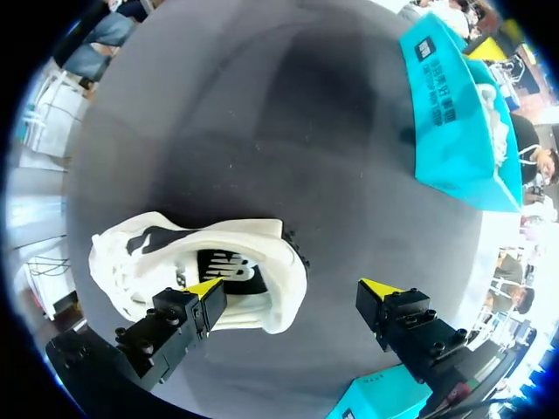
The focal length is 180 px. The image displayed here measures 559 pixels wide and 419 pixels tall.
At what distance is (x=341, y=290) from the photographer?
0.756ft

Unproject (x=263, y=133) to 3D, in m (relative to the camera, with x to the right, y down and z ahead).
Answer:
(-0.034, -0.096, 0.202)

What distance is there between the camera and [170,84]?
6.83 inches

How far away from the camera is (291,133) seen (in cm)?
20.7

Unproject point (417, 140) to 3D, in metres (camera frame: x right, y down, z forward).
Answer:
(0.202, -0.121, 0.230)

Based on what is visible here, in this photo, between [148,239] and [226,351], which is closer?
[148,239]

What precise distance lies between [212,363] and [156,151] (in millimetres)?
334

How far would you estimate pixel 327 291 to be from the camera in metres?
0.227

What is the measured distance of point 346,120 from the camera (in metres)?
0.216

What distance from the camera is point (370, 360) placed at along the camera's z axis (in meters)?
0.256

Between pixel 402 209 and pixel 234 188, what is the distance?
232 millimetres

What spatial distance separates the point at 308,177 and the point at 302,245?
0.081 m

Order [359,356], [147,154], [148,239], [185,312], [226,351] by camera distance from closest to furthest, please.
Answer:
[185,312]
[148,239]
[147,154]
[226,351]
[359,356]

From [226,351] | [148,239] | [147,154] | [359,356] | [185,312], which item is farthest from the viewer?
[359,356]

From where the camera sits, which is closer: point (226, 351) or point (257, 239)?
point (257, 239)

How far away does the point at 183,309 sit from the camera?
0.061 metres

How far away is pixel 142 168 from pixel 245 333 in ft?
0.871

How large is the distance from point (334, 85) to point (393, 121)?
0.106 m

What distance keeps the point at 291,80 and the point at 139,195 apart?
255 millimetres

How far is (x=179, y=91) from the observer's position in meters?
0.178

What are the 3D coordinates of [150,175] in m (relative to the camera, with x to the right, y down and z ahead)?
(-0.182, -0.051, 0.182)

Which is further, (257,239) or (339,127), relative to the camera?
(339,127)

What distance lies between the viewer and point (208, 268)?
16.5 centimetres
